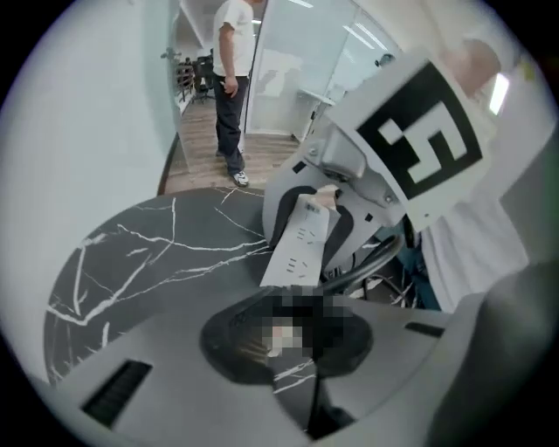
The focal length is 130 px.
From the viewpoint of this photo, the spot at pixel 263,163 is 56.1 inches away.
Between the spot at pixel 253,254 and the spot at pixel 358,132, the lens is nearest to the spot at pixel 358,132.
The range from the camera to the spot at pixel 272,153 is 62.3 inches.
